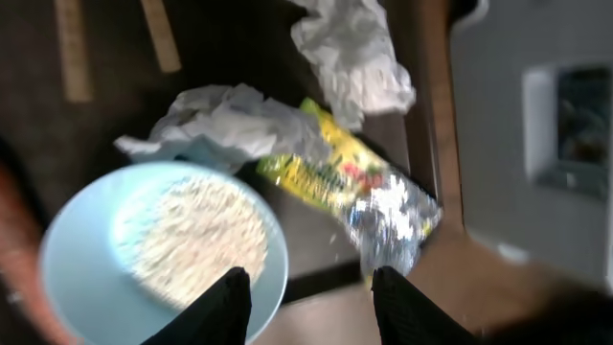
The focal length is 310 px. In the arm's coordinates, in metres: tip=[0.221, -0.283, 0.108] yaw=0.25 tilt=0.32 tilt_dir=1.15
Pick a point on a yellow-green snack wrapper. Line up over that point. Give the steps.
Yellow-green snack wrapper: pixel (354, 187)
Spot straight below the gripper: (271, 188)
Offset right in the picture ≈ 0.052 m
Offset up in the picture ≈ 0.002 m
Picture right, in the arm's axes = (cos(yaw), sin(yaw)) = (cos(0.25), sin(0.25)) = (0.969, 0.247)
Picture up, in the arm's axes = (-sin(yaw), cos(yaw)) = (-0.247, 0.969)
Move = offset right × picture right + offset up × picture up = 0.052 × (0.969, 0.247) + 0.002 × (-0.247, 0.969) = (0.050, 0.015) m
Goal = tip + move = (0.221, -0.283) + (0.050, 0.015) = (0.271, -0.268) m
Distance to move = √(0.050² + 0.015²) = 0.052 m
Lined up before moving (within 0.02 m)? 0.052 ≥ 0.02, so no
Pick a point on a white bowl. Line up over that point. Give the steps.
White bowl: pixel (77, 278)
Spot straight below the gripper: (271, 188)
Offset right in the picture ≈ -0.107 m
Offset up in the picture ≈ -0.037 m
Picture right, in the arm's axes = (cos(yaw), sin(yaw)) = (cos(0.25), sin(0.25)) = (0.969, 0.247)
Picture up, in the arm's axes = (-sin(yaw), cos(yaw)) = (-0.247, 0.969)
Move = offset right × picture right + offset up × picture up = -0.107 × (0.969, 0.247) + (-0.037) × (-0.247, 0.969) = (-0.095, -0.062) m
Goal = tip + move = (0.221, -0.283) + (-0.095, -0.062) = (0.126, -0.345) m
Distance to move = √((-0.095)² + (-0.062)²) = 0.113 m
Lined up before moving (within 0.02 m)? 0.113 ≥ 0.02, so no
